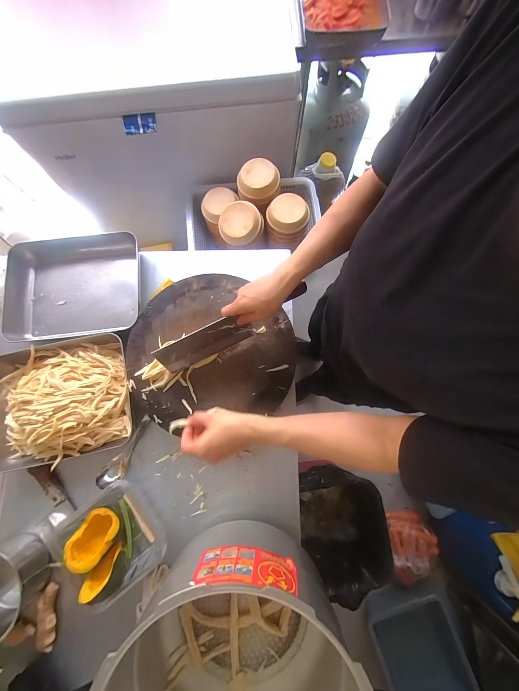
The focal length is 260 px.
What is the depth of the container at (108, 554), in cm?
48.0
